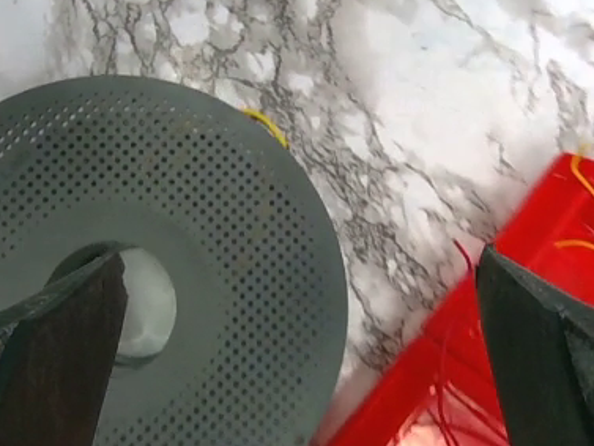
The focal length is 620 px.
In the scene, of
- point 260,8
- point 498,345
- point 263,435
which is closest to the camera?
point 498,345

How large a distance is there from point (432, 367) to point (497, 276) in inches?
6.42

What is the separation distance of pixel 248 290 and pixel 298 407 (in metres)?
0.052

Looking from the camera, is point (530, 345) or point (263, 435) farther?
point (263, 435)

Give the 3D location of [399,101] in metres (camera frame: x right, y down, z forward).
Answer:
(0.058, -0.068, 0.342)

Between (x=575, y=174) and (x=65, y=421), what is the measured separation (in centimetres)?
26.6

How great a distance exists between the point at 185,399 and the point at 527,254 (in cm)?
17.1

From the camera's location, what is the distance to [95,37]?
0.336m

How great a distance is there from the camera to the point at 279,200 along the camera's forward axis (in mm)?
268

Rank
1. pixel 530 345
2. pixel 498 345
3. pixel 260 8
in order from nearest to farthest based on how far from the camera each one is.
pixel 530 345 → pixel 498 345 → pixel 260 8

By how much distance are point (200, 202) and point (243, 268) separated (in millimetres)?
34

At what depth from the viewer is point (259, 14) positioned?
0.342m

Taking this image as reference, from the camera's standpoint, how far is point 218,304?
263 mm

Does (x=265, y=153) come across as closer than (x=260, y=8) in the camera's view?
Yes

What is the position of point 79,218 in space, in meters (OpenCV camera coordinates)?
(-0.091, -0.002, 0.263)

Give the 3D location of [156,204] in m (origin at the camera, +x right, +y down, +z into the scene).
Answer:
(-0.059, -0.008, 0.265)

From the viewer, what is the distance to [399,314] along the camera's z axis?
1.091 feet

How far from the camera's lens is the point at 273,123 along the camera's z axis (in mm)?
338

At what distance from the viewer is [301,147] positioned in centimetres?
33.7

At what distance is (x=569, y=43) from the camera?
35.1cm

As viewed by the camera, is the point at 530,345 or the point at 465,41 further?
the point at 465,41

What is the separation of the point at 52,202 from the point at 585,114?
288 mm

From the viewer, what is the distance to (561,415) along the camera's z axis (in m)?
0.098
